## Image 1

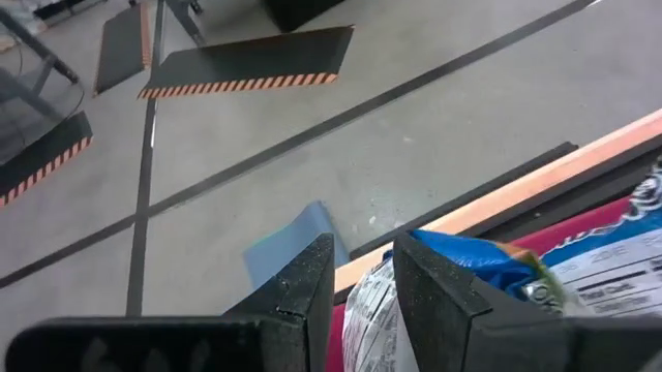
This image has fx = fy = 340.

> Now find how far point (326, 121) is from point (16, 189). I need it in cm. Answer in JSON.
{"result_cm": 208}
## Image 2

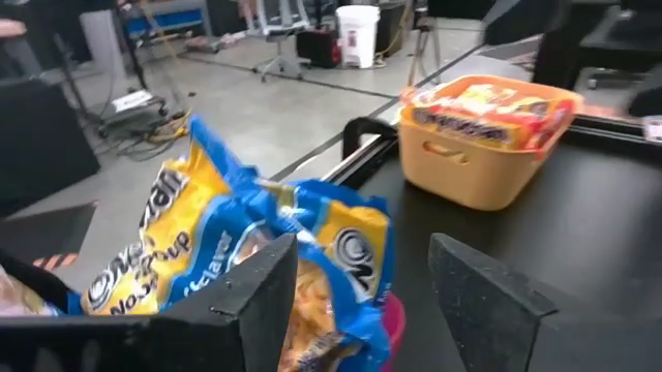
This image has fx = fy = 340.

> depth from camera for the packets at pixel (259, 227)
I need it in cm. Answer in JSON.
{"result_cm": 13}
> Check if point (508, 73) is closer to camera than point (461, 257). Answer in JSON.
{"result": false}
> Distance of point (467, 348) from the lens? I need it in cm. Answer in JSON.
{"result_cm": 8}
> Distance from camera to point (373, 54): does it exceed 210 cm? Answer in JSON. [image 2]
{"result": true}
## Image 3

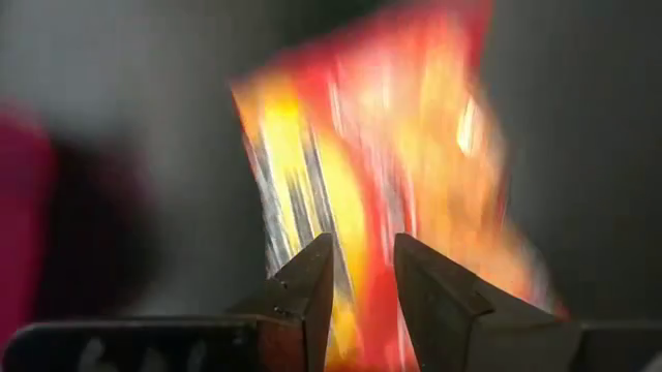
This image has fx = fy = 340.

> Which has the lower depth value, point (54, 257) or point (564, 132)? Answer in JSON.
{"result": "point (564, 132)"}
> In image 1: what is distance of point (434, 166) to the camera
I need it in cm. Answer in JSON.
{"result_cm": 125}
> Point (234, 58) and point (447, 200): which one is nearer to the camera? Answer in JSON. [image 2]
{"result": "point (447, 200)"}
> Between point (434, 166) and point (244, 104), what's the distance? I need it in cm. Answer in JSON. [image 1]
{"result_cm": 112}
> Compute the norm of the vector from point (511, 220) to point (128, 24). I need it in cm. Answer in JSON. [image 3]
{"result_cm": 24}
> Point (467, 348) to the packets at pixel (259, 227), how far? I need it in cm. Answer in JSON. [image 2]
{"result_cm": 8}
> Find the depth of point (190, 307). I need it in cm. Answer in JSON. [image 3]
{"result_cm": 17}
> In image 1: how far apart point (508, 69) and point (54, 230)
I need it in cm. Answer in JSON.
{"result_cm": 236}
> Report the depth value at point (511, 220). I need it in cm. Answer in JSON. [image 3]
{"result_cm": 14}
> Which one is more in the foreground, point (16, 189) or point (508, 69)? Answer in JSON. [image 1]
{"result": "point (508, 69)"}
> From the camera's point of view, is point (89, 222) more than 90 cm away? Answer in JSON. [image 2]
{"result": true}
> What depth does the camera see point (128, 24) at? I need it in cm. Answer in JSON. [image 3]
{"result_cm": 20}
